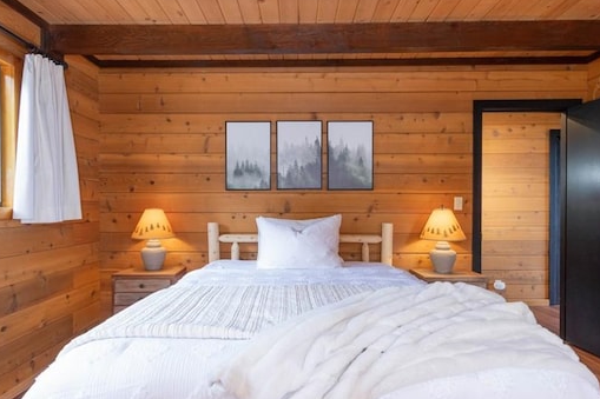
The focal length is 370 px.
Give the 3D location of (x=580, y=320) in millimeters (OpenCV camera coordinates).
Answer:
(2296, 997, 3042)

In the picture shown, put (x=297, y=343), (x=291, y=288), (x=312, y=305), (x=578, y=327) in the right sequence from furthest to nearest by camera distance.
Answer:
(x=578, y=327)
(x=291, y=288)
(x=312, y=305)
(x=297, y=343)

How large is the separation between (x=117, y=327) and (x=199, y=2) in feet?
6.71

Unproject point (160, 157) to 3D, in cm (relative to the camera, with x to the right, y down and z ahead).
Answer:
(-124, -37, 330)

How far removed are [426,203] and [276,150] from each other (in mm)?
1407

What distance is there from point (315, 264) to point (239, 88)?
5.61 feet

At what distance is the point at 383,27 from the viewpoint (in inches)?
105

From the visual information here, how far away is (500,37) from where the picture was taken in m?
2.66

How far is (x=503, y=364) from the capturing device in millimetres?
1096

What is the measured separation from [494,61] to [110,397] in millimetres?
3604

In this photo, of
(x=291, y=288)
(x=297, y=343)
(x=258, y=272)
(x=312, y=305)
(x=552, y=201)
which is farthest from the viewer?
(x=552, y=201)

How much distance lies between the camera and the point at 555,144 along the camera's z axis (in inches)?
173

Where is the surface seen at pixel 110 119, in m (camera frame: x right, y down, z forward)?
(-1.69, -0.71, 3.31)

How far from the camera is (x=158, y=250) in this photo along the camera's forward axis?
119 inches

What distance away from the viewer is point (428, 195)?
3.30 meters

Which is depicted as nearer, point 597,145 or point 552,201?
point 597,145

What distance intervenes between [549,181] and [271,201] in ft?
11.0

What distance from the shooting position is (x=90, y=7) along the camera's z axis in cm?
245

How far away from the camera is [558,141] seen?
14.4 ft

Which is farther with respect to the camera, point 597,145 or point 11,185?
point 597,145

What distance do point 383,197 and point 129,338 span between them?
250cm

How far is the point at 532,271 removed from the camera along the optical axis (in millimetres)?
4380
